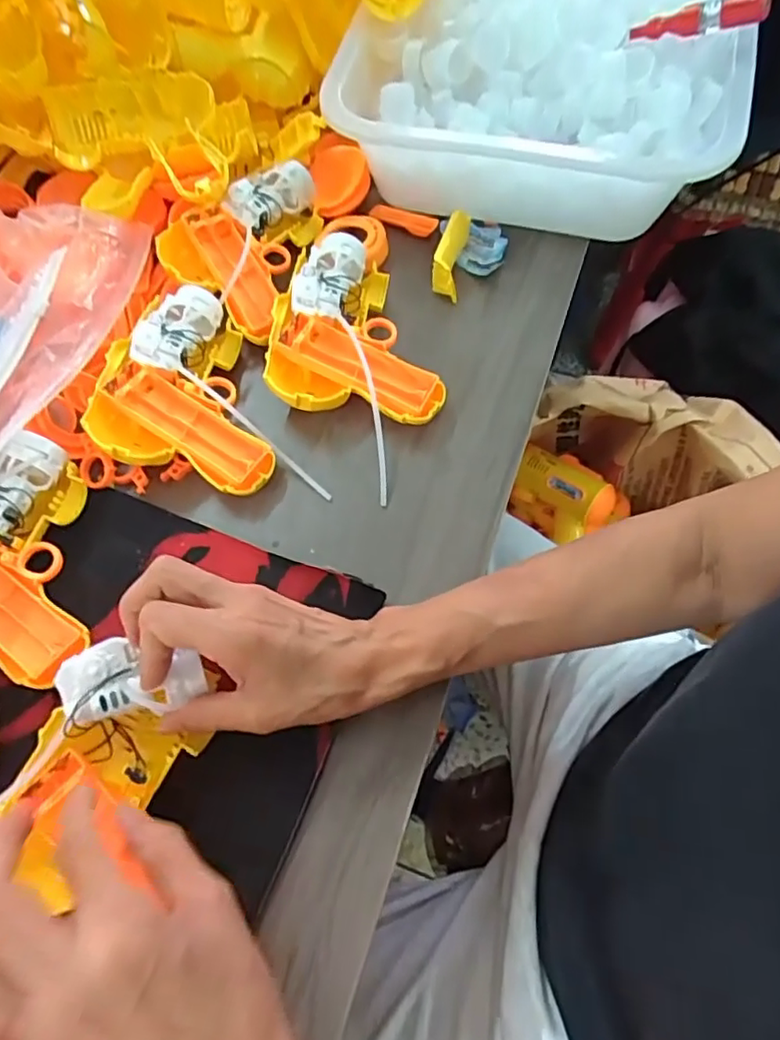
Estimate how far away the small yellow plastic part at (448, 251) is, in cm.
47.6
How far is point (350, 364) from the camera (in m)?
0.41
